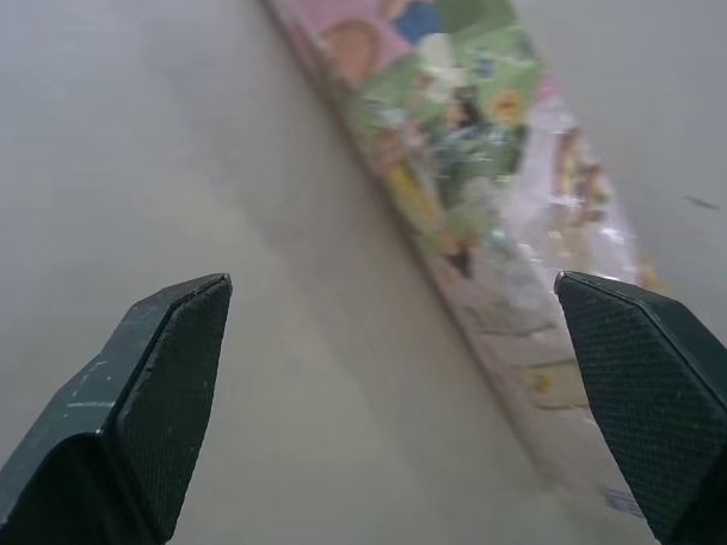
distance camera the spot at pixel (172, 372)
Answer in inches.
2.8 in.
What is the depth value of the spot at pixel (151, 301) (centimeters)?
7.9 cm.
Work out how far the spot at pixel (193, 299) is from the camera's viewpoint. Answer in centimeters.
8.2 cm.
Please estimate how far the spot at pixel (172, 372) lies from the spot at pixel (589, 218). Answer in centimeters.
12.7 cm.
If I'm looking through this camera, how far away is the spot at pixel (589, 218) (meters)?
0.145 m.
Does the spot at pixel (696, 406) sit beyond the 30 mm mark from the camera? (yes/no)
Yes.
